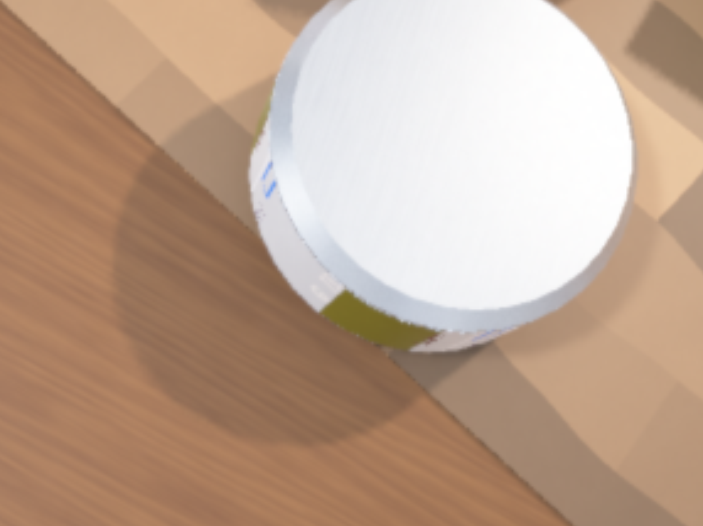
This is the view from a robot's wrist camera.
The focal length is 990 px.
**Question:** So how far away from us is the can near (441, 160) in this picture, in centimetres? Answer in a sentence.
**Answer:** The range from the camera to the can near (441, 160) is 22.0 centimetres.

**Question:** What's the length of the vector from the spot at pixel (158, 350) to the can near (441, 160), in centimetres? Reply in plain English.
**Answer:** Straight-line distance, the spot at pixel (158, 350) to the can near (441, 160): 7.7 centimetres.

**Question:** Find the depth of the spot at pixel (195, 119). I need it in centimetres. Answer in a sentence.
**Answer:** From where the picture was taken, the spot at pixel (195, 119) is about 24.5 centimetres away.

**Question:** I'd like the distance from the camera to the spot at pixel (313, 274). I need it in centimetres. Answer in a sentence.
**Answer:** From where the picture was taken, the spot at pixel (313, 274) is about 21.9 centimetres away.

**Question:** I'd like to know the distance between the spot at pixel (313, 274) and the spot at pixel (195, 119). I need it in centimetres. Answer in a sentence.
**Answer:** Taking depth into account, the spot at pixel (313, 274) and the spot at pixel (195, 119) are 5.5 centimetres apart.

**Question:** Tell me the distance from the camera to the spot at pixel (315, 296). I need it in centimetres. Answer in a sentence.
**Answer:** In this image, the depth of the spot at pixel (315, 296) is roughly 22.8 centimetres.

